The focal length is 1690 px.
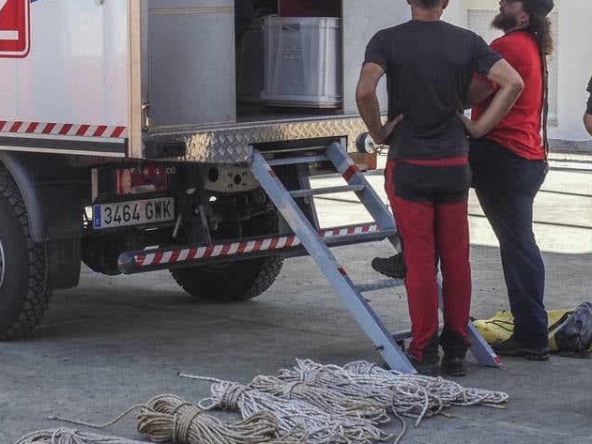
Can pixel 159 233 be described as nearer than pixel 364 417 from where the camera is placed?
No

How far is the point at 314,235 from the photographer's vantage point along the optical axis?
26.4 ft

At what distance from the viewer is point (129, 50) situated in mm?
7715

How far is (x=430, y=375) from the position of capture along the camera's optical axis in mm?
7608

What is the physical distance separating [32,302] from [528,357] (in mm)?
2450

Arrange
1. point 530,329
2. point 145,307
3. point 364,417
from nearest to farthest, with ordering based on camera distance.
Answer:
point 364,417
point 530,329
point 145,307

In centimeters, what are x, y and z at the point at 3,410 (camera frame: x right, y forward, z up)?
(-125, 719, -81)

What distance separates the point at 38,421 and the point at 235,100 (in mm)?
2182

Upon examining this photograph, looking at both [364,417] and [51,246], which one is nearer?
[364,417]

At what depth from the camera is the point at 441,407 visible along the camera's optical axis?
23.4ft

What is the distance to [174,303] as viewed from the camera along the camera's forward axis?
9.83m

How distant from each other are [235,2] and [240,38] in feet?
1.77

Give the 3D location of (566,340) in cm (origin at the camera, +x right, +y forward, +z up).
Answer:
(130, 823, -57)

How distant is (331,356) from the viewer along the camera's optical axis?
27.2 feet

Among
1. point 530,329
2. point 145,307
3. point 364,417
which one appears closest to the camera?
point 364,417

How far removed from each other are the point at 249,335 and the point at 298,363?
4.35 feet

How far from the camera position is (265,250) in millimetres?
8534

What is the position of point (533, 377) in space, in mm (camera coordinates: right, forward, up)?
(1080, 7805, -709)

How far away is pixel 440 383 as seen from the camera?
24.0 feet

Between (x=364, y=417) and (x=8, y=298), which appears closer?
(x=364, y=417)

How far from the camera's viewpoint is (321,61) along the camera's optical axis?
9069mm

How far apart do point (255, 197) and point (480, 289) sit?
170cm

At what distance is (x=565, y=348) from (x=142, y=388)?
209 centimetres
